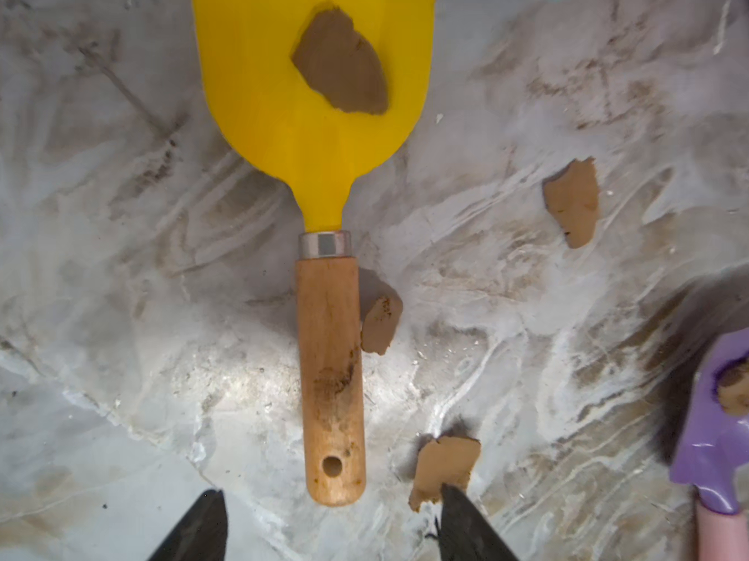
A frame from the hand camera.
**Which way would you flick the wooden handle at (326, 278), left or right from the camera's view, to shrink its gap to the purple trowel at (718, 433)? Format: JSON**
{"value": "right"}

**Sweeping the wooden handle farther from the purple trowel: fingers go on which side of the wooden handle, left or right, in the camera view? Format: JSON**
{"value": "right"}

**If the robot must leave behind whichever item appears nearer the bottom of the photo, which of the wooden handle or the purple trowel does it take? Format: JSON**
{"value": "the wooden handle"}

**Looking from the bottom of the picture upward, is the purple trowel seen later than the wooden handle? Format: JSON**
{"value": "no"}

